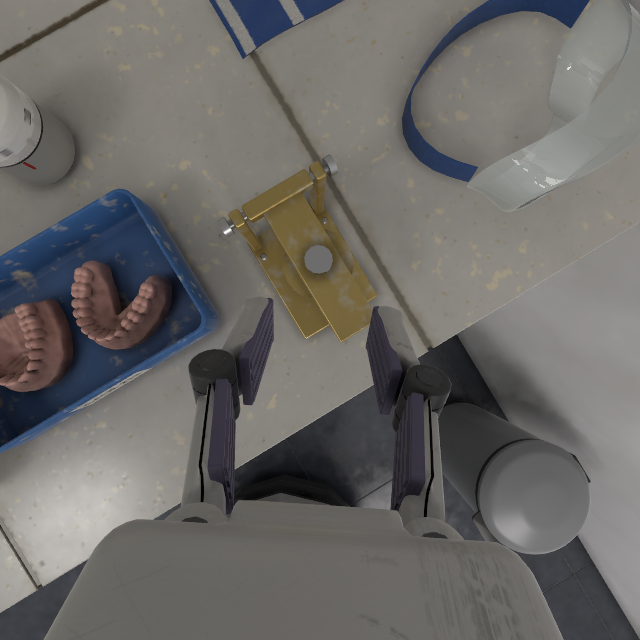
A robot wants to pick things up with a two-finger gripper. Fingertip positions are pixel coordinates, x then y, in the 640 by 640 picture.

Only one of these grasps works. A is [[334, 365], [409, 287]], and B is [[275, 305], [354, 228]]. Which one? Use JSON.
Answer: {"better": "B", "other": "off_balance"}

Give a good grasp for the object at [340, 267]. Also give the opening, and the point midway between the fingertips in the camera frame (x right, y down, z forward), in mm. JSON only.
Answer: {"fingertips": [[258, 282], [359, 227]], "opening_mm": 88, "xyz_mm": [-8, -49, 229]}

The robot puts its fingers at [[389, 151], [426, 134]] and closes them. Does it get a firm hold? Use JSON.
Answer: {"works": true}

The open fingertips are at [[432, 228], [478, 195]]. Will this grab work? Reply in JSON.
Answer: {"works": false, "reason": "slips"}

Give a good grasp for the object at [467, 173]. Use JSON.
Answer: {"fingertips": [[393, 174], [439, 143]]}

